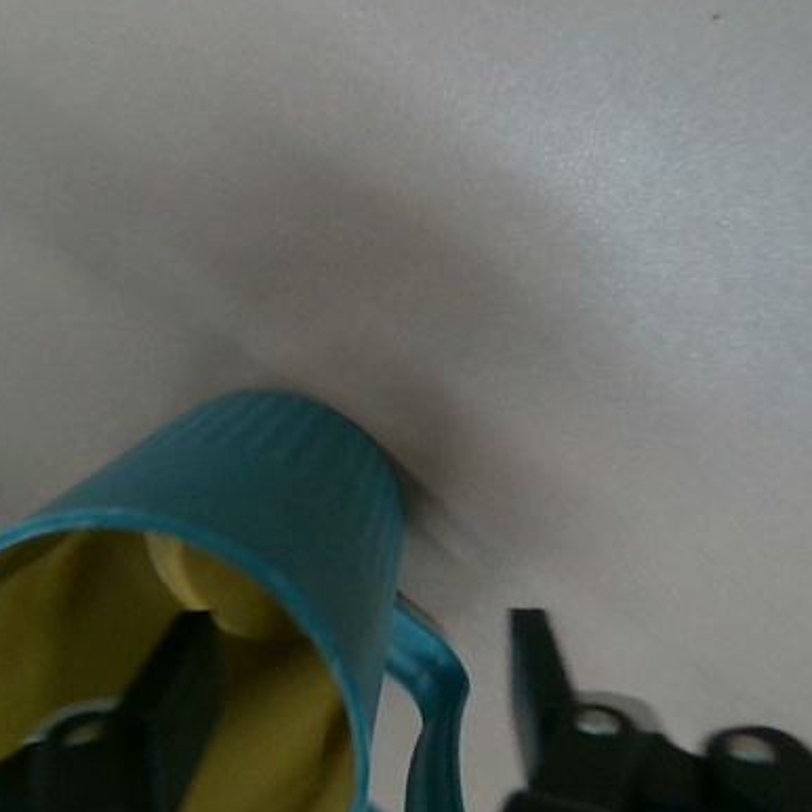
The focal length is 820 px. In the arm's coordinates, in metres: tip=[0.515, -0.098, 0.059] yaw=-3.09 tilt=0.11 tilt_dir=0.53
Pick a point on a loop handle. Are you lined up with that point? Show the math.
Loop handle: pixel (432, 728)
Spot straight below the gripper: (372, 611)
Offset right in the picture: about 0.012 m
Offset up in the picture: about -0.035 m
Picture right, in the arm's axes = (cos(yaw), sin(yaw)) = (cos(-3.09), sin(-3.09)) = (-0.999, -0.052)
Picture up, in the arm's axes = (-sin(yaw), cos(yaw)) = (0.052, -0.999)
Move = offset right * picture right + offset up * picture up = 0.012 * (-0.999, -0.052) + (-0.035) * (0.052, -0.999) = (-0.014, 0.034) m
New position = tip + move = (0.515, -0.098) + (-0.014, 0.034) = (0.501, -0.064) m
Distance to move = sqrt((-0.014)^2 + 0.034^2) = 0.037 m
Lined up (within 0.02 m)? 0.037 >= 0.02, so no
